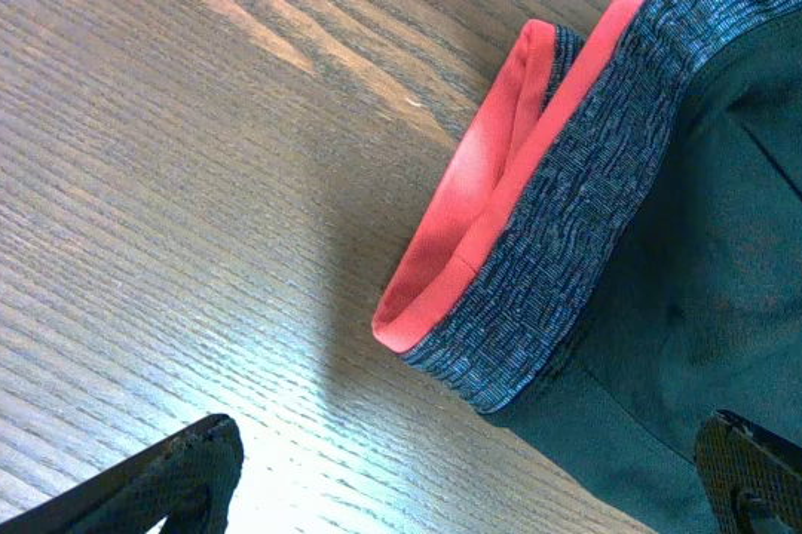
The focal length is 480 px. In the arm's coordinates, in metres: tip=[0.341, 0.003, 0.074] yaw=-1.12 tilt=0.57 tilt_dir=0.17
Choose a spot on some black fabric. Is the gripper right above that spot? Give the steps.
Black fabric: pixel (762, 313)
Spot straight below the gripper: (428, 378)
Error right in the image ≈ 0.119 m
Error up in the image ≈ 0.026 m
Image right, in the arm's axes = (cos(yaw), sin(yaw)) = (cos(-1.12), sin(-1.12)) = (0.436, -0.900)
Image up, in the arm's axes = (-sin(yaw), cos(yaw)) = (0.900, 0.436)
Move = error right * image right + error up * image up = 0.119 * (0.436, -0.900) + 0.026 * (0.900, 0.436) = (0.075, -0.096) m
Target = tip + move = (0.341, 0.003) + (0.075, -0.096) = (0.416, -0.093) m
Distance to move = sqrt(0.075^2 + (-0.096)^2) = 0.122 m
Lined up (within 0.02 m)? 0.122 >= 0.02, so no
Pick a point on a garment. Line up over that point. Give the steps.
Garment: pixel (670, 267)
Spot straight below the gripper: (428, 378)
Error right in the image ≈ 0.084 m
Error up in the image ≈ 0.041 m
Image right, in the arm's axes = (cos(yaw), sin(yaw)) = (cos(-1.12), sin(-1.12)) = (0.436, -0.900)
Image up, in the arm's axes = (-sin(yaw), cos(yaw)) = (0.900, 0.436)
Move = error right * image right + error up * image up = 0.084 * (0.436, -0.900) + 0.041 * (0.900, 0.436) = (0.074, -0.058) m
Target = tip + move = (0.341, 0.003) + (0.074, -0.058) = (0.415, -0.055) m
Distance to move = sqrt(0.074^2 + (-0.058)^2) = 0.094 m
Already lined up (within 0.02 m)? 0.094 >= 0.02, so no
